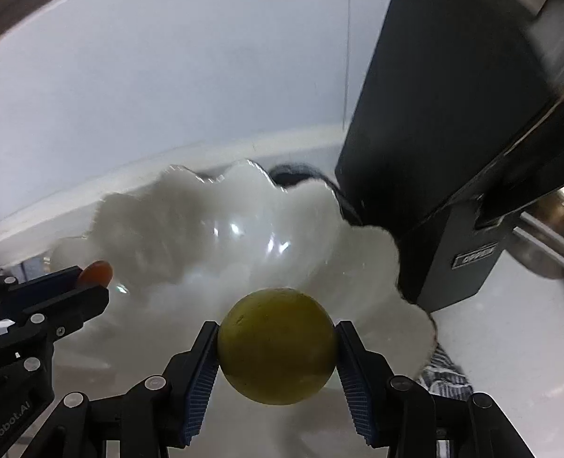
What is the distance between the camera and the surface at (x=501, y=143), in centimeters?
8.1 centimeters.
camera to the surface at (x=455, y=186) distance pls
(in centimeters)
11.6 centimeters.
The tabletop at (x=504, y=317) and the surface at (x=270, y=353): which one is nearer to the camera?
The surface at (x=270, y=353).
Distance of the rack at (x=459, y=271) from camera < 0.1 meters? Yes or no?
No.
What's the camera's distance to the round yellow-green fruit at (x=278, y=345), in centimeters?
9.0 centimeters.
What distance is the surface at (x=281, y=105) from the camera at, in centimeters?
25.7 centimeters.
